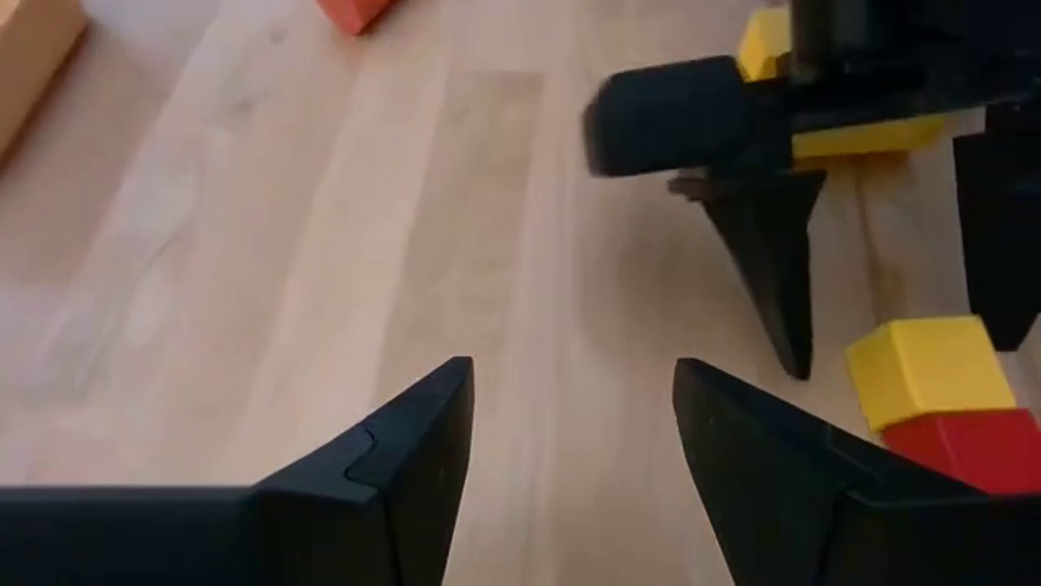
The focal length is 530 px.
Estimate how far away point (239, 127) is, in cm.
25.2
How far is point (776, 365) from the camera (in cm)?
19.3
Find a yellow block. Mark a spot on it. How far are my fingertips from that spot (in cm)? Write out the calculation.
Where the fingertips would meet: pixel (573, 390), depth ≈ 11.0 cm
Yellow block: pixel (923, 363), depth ≈ 16.2 cm
Ahead = object depth - fingertip depth = 16.2 - 11.0 = 5.2 cm
Right of the fingertips ≈ 11.4 cm
Down from the fingertips ≈ 0.1 cm
Straight-line distance = sqrt(ahead^2 + right^2 + down^2) = sqrt(5.2^2 + 11.4^2 + 0.1^2) = 12.5 cm
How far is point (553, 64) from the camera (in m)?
0.26
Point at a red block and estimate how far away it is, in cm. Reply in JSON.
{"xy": [978, 446], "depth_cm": 15.3}
